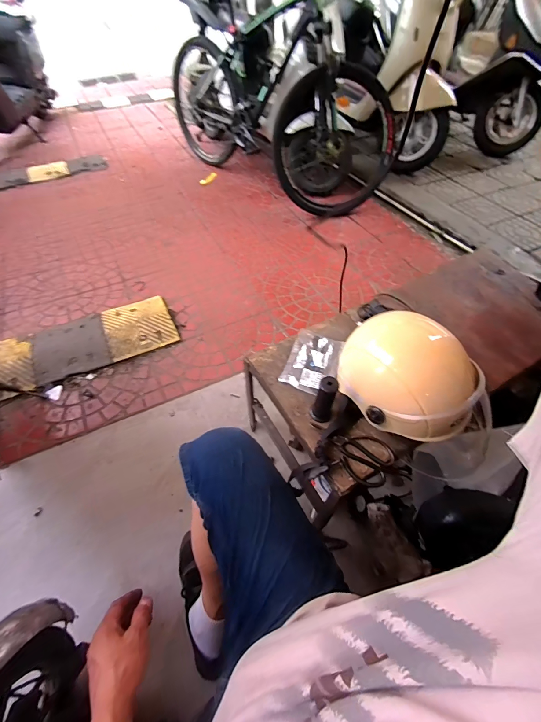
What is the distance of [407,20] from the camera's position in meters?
1.653

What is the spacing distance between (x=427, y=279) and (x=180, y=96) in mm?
2229

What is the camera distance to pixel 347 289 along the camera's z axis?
141.4 cm

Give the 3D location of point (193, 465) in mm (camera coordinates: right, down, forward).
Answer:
(-137, 186, 586)

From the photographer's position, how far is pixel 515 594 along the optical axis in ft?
0.641

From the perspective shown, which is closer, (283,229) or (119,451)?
(119,451)

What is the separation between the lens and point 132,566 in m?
0.842

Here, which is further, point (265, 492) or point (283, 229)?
point (283, 229)

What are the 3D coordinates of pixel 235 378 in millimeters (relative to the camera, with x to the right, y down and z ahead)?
(-120, 61, 1133)

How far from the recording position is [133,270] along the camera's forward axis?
1.544 meters

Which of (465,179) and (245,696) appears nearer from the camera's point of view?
(245,696)

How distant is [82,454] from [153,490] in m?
0.239

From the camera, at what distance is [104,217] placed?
5.957ft

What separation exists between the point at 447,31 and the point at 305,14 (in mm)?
782

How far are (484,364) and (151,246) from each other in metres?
1.507

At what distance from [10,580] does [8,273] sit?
130.8 cm

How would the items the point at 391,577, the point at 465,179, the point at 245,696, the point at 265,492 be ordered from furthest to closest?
the point at 465,179, the point at 391,577, the point at 265,492, the point at 245,696

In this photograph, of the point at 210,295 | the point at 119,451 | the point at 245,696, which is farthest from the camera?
the point at 210,295

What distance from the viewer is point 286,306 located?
1.387 m

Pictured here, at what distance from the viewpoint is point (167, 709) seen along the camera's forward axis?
2.278 feet

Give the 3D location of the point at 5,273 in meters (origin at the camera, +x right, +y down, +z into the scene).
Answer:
(-1.220, -0.404, 1.515)

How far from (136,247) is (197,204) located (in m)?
0.506

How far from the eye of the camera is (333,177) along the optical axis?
1.879 metres
